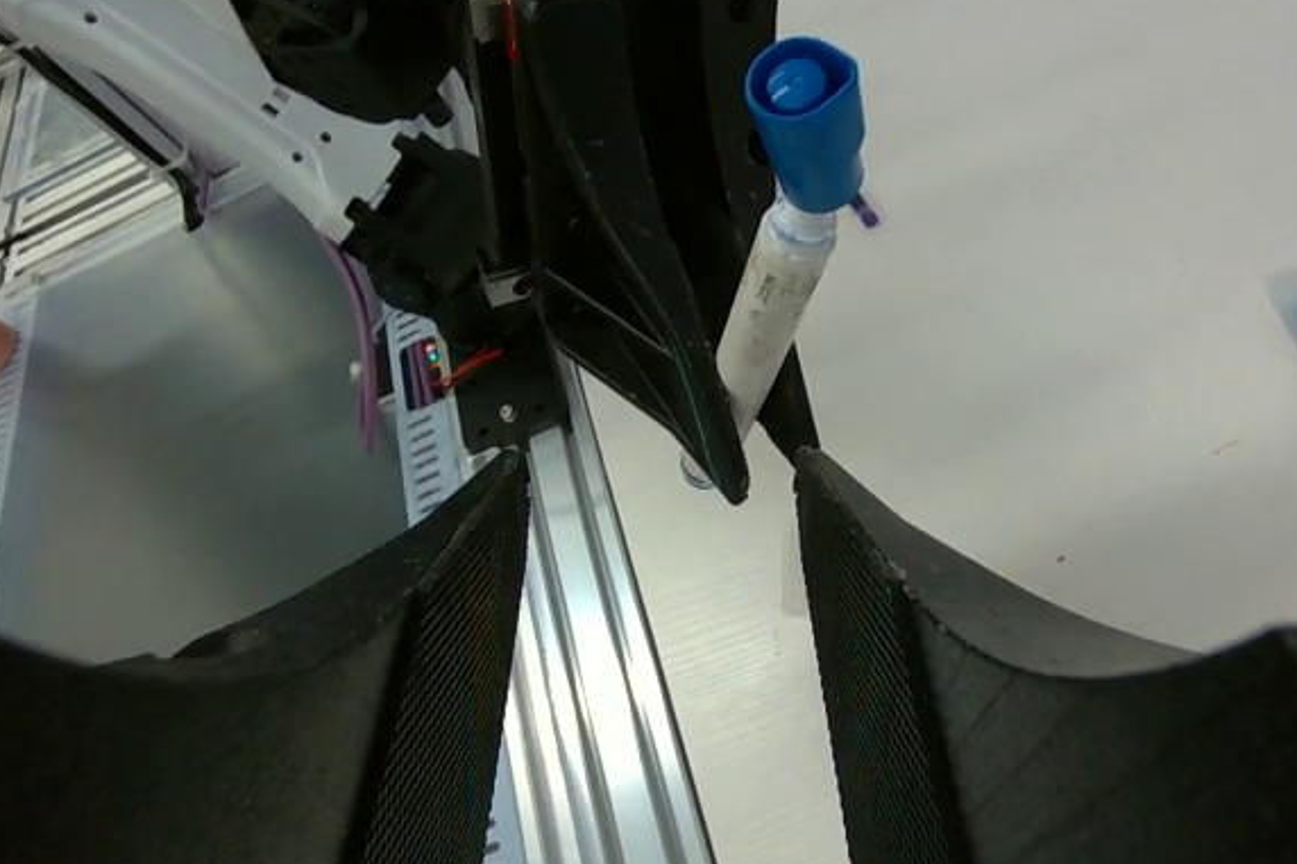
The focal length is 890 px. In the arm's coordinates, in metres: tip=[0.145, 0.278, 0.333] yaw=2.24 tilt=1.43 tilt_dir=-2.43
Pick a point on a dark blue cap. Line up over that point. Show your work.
Dark blue cap: at (803, 89)
Spot straight below the gripper: (874, 749)
Gap right in the picture ≈ 0.034 m (measured in the arm's xy plane; from this camera angle, the point appears left of the landing spot)
Gap up in the picture ≈ 0.042 m
Picture right, in the arm's axes = (cos(yaw), sin(yaw)) = (cos(2.24), sin(2.24)) = (-0.620, 0.784)
Picture up, in the arm's axes = (-sin(yaw), cos(yaw)) = (-0.784, -0.620)
Move = gap right · picture right + gap up · picture up = 0.034 · (-0.620, 0.784) + 0.042 · (-0.784, -0.620) = (-0.054, 0.001) m
Goal = tip + move = (0.145, 0.278) + (-0.054, 0.001) = (0.091, 0.279) m
Distance to move = √((-0.054)² + 0.001²) = 0.054 m
Lined up before moving (within 0.02 m)? 0.054 ≥ 0.02, so no
